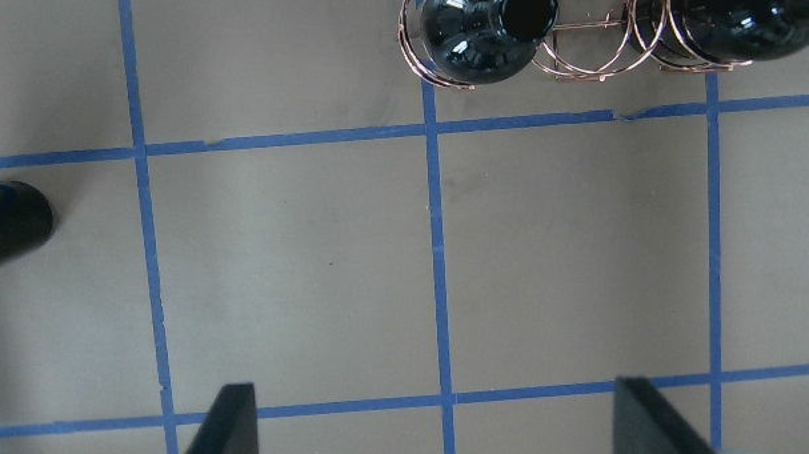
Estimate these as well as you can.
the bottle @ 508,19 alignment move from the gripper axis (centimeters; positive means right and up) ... +4.0, +10.9
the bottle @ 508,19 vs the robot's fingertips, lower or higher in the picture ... higher
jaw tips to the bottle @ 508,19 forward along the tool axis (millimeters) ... 115
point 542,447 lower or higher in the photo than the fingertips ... lower
